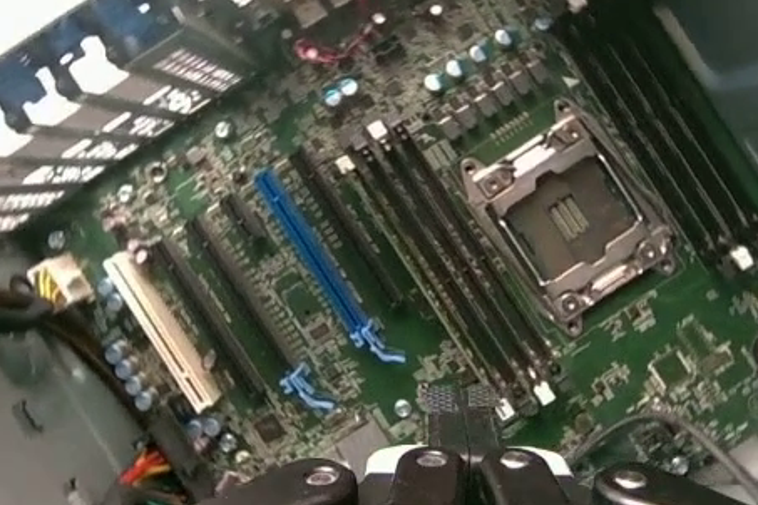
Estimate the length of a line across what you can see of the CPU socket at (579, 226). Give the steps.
Real span ≈ 8.4 cm
Edges: (524, 146), (621, 286)
Span in the image = √((621 − 524)² + (286 − 146)²) = 170 px
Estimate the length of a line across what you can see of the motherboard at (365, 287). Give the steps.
Real span ≈ 32.2 cm
Edges: (139, 408), (710, 104)
Span in the image = √((710 − 139)² + (408 − 104)²) = 647 px
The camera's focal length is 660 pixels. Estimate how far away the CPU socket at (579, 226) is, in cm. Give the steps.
Depth = focal length × real span / span in the image = 660 × 8.4 / 170 = 32.6 cm
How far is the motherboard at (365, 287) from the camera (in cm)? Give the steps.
Depth = focal length × real span / span in the image = 660 × 32.2 / 647 = 32.8 cm
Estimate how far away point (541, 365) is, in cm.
32.6
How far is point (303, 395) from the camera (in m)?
0.32
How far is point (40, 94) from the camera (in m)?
0.22
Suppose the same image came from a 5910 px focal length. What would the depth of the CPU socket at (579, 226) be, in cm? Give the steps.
Depth = focal length × real span / span in the image = 5910 × 8.4 / 170 = 292.0 cm
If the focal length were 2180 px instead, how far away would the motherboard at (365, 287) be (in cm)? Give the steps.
Depth = focal length × real span / span in the image = 2180 × 32.2 / 647 = 108.5 cm
